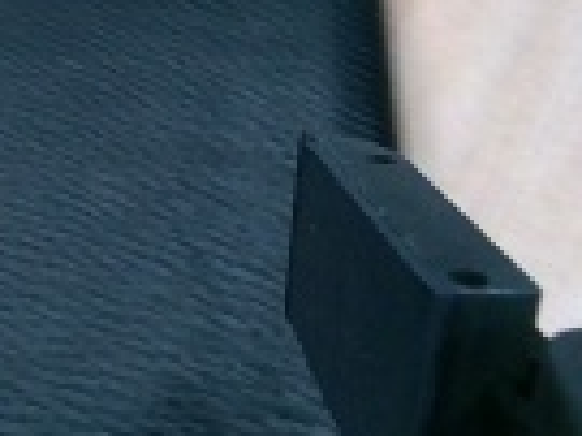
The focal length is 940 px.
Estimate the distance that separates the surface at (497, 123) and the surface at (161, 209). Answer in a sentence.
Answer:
The distance is about 2.8 in.
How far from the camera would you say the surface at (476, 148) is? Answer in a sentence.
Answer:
I'd estimate 7.4 in.
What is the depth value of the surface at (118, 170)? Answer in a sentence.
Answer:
The camera is 6.5 in from the surface at (118, 170).
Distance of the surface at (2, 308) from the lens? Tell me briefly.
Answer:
Depth: 5.8 in.
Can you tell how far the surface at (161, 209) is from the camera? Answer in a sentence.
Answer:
I'd estimate 6.4 in.
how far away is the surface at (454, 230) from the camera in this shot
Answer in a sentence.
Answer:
That's 3.4 in.
